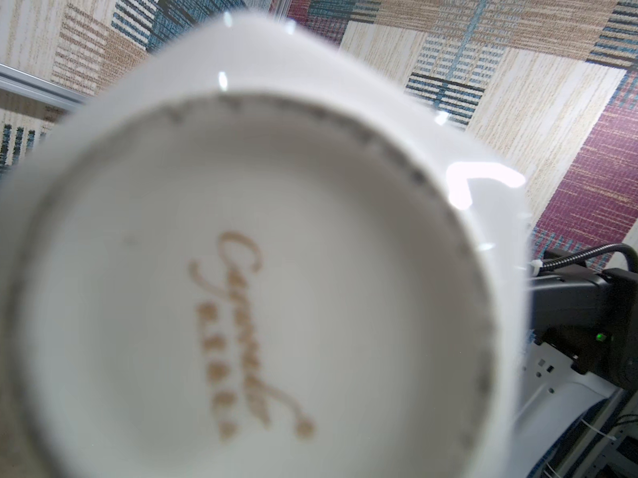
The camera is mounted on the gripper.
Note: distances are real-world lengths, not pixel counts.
Measured point to point, pixel (425, 107) and pixel (32, 24) are 752 mm apart.
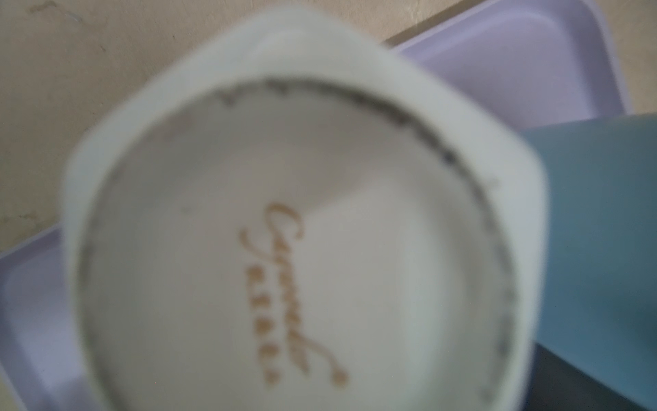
Measured point to point, pixel (520, 92) and pixel (499, 56) are 21 mm apart.
